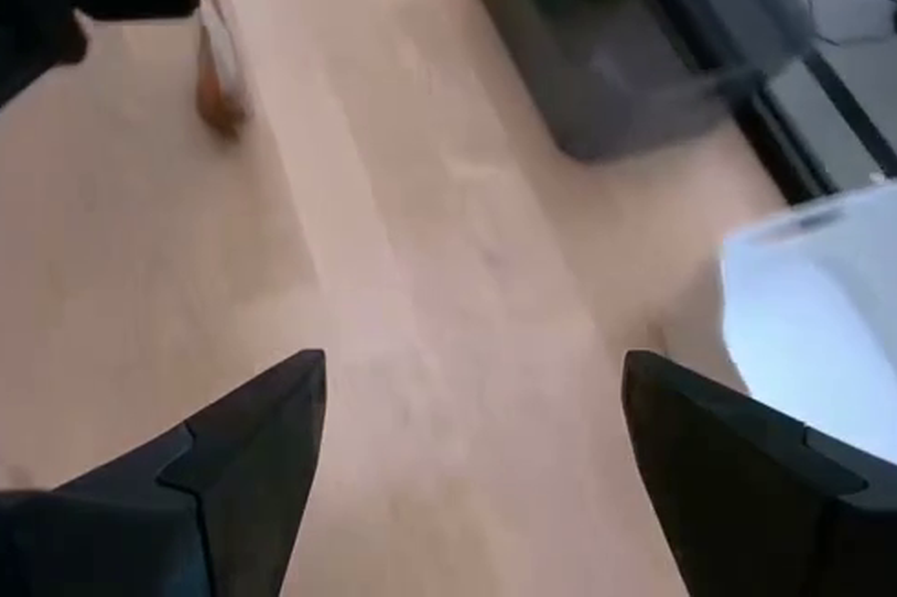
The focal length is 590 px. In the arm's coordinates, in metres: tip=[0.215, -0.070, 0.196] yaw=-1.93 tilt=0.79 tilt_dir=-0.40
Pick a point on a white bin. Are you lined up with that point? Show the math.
White bin: pixel (861, 330)
Going straight down, the gripper lands at: (421, 477)
Error right in the image ≈ 0.256 m
Error up in the image ≈ 0.082 m
Image right, in the arm's axes = (cos(yaw), sin(yaw)) = (cos(-1.93), sin(-1.93)) = (-0.352, -0.936)
Image up, in the arm's axes = (-sin(yaw), cos(yaw)) = (0.936, -0.352)
Move = error right × image right + error up × image up = 0.256 × (-0.352, -0.936) + 0.082 × (0.936, -0.352) = (-0.013, -0.268) m
Target = tip + move = (0.215, -0.070) + (-0.013, -0.268) = (0.202, -0.338) m
Distance to move = √((-0.013)² + (-0.268)²) = 0.268 m
Lined up (within 0.02 m)? 0.268 ≥ 0.02, so no
